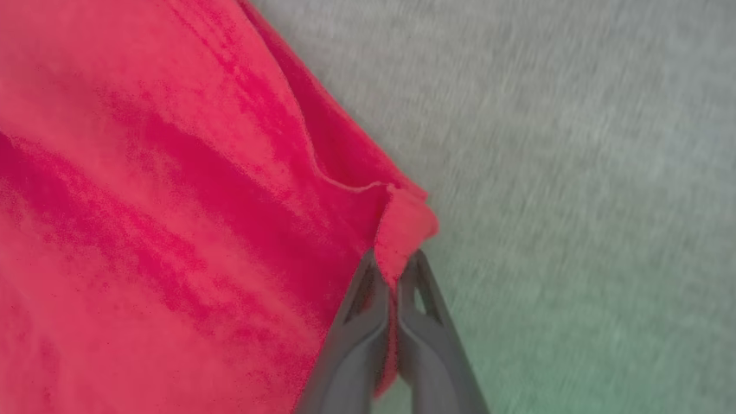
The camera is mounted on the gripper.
I'm trying to figure out if the surface at <650, 165> or the surface at <93, 8> is closer to the camera. Which?
Answer: the surface at <650, 165>
Please tell me the depth of the surface at <586, 289> as seen from the camera.
Answer: 4.2 in
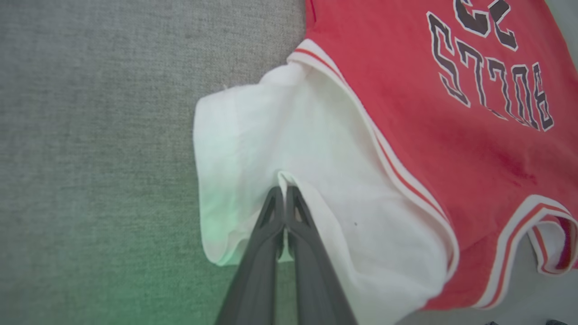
Please tell me the depth of the pinched sleeve at <271, 126> as seen from the camera.
Answer: 3.6 in
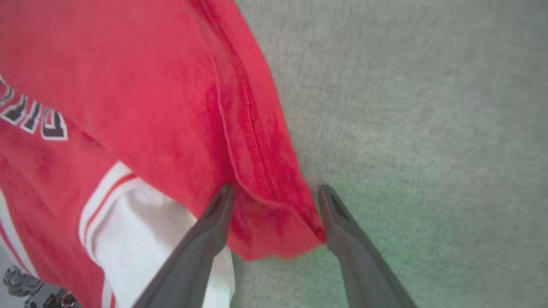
Please tell me the depth of the stitched double hem at <252, 141> as seen from the camera.
Answer: 4.3 in
